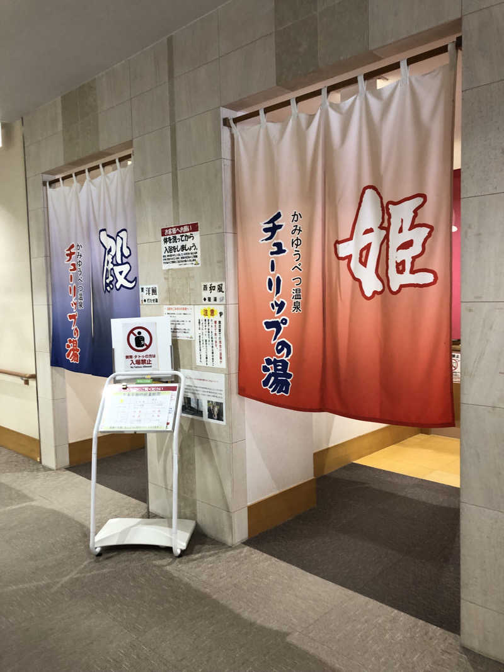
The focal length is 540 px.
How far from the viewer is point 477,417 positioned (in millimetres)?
2225

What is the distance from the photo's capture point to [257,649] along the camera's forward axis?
232 centimetres

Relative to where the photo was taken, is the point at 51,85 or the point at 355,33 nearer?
the point at 355,33

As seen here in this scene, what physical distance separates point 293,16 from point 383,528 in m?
3.05

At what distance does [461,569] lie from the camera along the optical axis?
226 centimetres

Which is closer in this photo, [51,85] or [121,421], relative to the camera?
[121,421]

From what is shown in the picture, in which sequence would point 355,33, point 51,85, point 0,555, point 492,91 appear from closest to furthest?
1. point 492,91
2. point 355,33
3. point 0,555
4. point 51,85

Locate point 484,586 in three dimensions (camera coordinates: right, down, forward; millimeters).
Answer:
(970, 1047, 2234)

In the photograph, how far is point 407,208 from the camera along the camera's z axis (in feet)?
8.11

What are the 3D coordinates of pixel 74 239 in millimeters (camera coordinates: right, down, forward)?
(-1464, -801, 4418)

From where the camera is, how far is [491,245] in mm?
2139

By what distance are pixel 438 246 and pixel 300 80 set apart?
46.5 inches

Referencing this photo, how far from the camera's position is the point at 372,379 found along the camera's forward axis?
268cm

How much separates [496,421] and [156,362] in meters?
2.08

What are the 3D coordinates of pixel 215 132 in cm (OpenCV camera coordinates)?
(-22, -120, 317)

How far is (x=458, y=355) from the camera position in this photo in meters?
5.18

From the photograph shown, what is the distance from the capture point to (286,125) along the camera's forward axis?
9.60ft

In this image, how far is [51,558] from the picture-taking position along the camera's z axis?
3176mm

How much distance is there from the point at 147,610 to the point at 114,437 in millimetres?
2835

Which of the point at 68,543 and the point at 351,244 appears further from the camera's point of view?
the point at 68,543

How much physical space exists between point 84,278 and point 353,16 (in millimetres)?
2820

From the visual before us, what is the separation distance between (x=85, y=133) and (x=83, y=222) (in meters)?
0.68

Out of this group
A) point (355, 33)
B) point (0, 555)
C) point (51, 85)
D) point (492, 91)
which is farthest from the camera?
point (51, 85)
